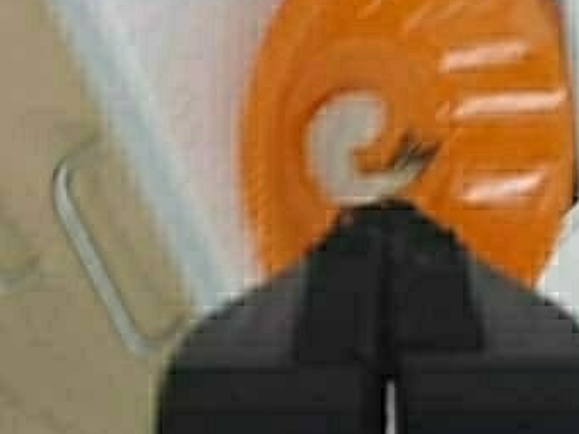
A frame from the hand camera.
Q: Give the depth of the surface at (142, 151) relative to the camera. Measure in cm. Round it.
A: 39 centimeters
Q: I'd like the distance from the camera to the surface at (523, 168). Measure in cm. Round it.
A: 47 centimeters
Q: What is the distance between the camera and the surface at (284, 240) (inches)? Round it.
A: 17 inches
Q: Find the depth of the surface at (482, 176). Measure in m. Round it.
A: 0.47 meters
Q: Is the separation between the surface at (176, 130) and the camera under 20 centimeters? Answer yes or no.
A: no
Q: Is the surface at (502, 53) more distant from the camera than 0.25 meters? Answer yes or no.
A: yes
